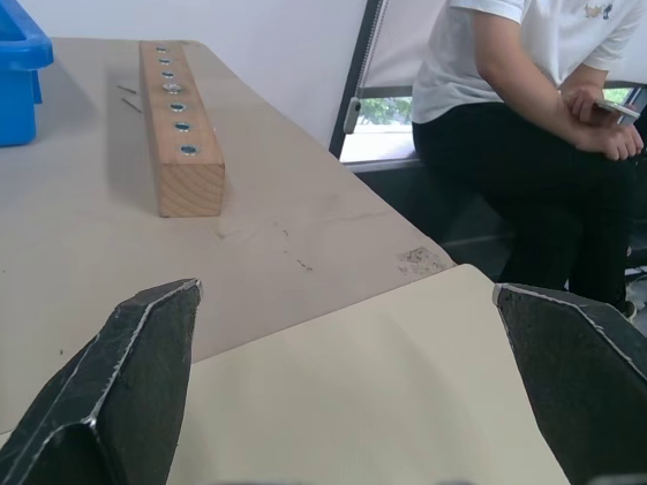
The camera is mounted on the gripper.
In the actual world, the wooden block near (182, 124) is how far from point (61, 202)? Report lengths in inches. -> 3.3 in.
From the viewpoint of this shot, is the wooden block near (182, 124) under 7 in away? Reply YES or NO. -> NO.
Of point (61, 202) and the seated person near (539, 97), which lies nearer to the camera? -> Point (61, 202).
